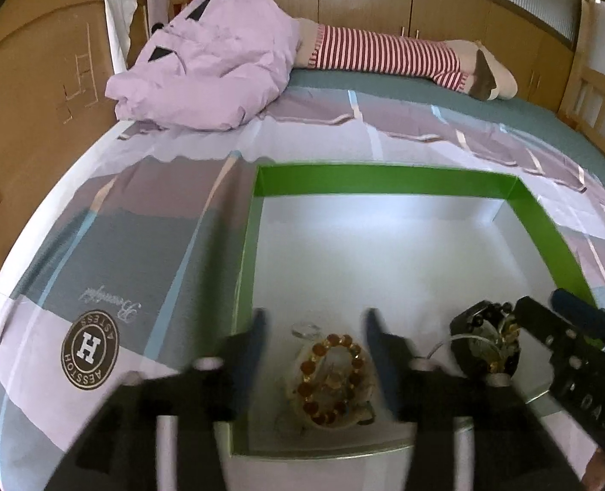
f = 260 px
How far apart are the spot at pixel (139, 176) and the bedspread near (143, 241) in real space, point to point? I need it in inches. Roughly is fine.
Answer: 5 in.
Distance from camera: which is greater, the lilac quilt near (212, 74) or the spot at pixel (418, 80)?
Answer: The spot at pixel (418, 80).
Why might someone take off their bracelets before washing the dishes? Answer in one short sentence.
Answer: Soap and water can damage or dull the bracelets.
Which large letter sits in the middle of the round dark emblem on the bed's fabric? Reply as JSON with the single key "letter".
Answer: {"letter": "H"}
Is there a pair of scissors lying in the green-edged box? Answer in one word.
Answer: No
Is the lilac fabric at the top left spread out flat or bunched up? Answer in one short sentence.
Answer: The lilac fabric is bunched up in a heap.
